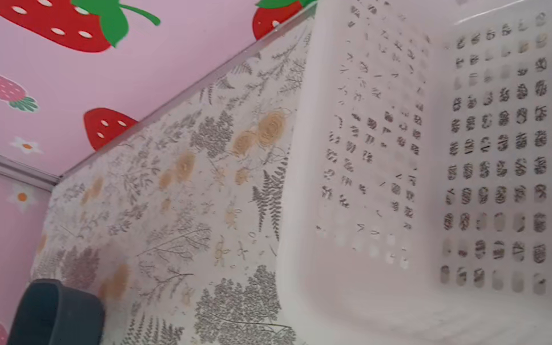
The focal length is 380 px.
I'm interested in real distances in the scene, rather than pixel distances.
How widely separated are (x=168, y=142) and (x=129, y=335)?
9.68 inches

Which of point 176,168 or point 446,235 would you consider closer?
point 446,235

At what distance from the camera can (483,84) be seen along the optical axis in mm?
277

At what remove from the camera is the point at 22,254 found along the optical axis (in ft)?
2.63

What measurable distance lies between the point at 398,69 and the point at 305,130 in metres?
0.10

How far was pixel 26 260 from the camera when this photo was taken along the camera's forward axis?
806 millimetres

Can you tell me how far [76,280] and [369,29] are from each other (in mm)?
567

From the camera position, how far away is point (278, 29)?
48.2 cm

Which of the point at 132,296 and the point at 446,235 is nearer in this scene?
the point at 446,235

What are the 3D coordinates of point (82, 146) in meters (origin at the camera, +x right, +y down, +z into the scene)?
(-0.394, -0.048, 0.761)

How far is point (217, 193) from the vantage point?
16.92 inches

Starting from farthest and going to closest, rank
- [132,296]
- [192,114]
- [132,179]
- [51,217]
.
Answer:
[51,217] > [132,179] > [192,114] > [132,296]

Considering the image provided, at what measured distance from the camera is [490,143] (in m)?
0.26

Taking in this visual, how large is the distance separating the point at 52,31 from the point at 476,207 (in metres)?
0.55

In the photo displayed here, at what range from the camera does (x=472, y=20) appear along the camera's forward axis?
11.88 inches

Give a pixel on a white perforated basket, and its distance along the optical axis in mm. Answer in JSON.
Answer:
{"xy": [543, 151], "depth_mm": 237}

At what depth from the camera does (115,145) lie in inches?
26.89

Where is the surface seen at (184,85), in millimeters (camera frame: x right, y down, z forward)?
(-144, -126, 598)
